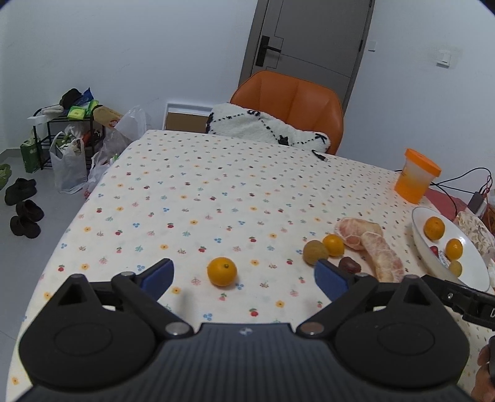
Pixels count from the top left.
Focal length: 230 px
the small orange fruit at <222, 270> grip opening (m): 0.025
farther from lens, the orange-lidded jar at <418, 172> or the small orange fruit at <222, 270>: orange-lidded jar
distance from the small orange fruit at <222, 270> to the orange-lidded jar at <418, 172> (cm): 47.1
